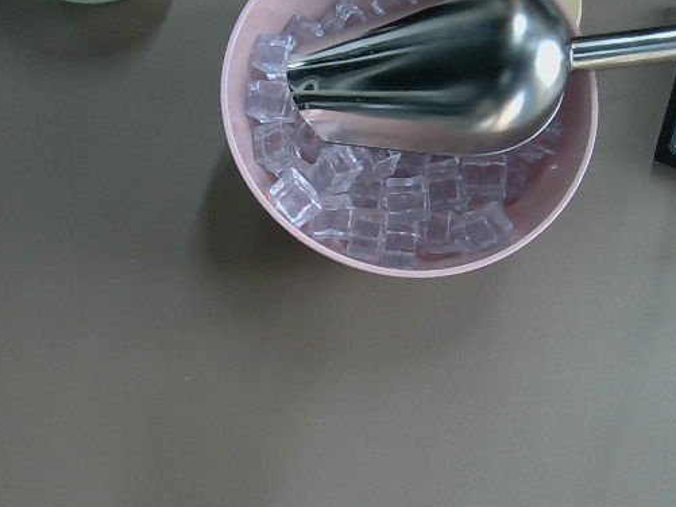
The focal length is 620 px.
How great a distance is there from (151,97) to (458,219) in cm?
22.1

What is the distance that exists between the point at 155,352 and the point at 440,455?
0.616 ft

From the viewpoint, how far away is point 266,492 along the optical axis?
0.38m

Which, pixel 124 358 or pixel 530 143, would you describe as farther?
pixel 124 358

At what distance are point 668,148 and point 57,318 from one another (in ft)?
1.35

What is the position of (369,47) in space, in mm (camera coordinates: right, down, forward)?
(17, -111, 338)

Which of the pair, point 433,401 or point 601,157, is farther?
point 601,157

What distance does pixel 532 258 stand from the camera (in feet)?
1.35

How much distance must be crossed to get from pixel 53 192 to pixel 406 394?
0.26 meters

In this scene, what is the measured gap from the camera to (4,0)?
1.399 feet

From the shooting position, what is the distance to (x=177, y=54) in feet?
1.40

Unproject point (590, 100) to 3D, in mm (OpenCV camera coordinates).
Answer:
(134, -82, 336)

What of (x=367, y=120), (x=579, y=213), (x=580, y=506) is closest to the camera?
(x=367, y=120)

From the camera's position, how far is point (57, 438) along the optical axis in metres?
0.37

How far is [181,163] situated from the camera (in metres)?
0.41

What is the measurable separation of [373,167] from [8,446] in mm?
276

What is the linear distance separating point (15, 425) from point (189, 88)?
0.792 feet

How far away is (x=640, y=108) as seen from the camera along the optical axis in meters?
0.44

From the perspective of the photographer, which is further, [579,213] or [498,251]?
[579,213]

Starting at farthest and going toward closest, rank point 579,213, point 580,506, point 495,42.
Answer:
1. point 579,213
2. point 580,506
3. point 495,42

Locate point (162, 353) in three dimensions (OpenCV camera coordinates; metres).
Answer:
(-0.110, 0.063, 0.387)

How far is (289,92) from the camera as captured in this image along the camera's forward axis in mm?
349

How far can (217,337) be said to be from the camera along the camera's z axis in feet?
1.28
